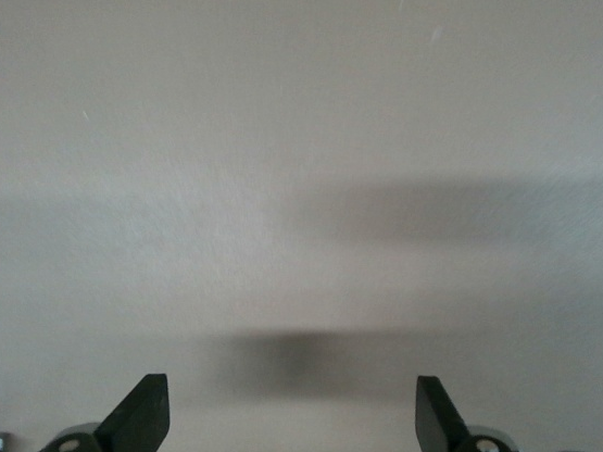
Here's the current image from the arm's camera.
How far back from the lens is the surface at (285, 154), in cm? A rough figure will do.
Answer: 21 cm.
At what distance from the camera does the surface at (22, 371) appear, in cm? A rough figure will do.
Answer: 22 cm.
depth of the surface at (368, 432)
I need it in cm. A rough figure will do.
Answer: 21 cm.
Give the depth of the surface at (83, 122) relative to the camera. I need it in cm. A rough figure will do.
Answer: 22 cm.
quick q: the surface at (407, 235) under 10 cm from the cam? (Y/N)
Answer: N.
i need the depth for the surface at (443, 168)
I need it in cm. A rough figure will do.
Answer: 20 cm.
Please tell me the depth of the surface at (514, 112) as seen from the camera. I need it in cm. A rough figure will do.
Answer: 20 cm.
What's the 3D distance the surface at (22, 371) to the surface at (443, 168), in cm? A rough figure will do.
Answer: 24 cm.
